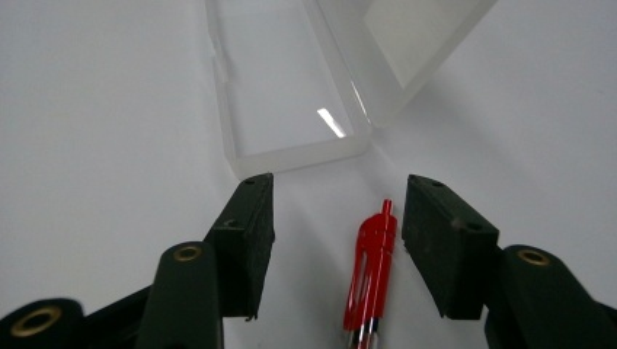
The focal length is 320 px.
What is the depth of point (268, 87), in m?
0.19
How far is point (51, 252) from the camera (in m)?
0.14
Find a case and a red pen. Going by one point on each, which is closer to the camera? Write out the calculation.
Case: pixel (326, 61), depth ≈ 20.4 cm
Red pen: pixel (377, 229), depth ≈ 13.7 cm
Comparison: 13.7 < 20.4
Answer: red pen
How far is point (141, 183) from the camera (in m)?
0.16
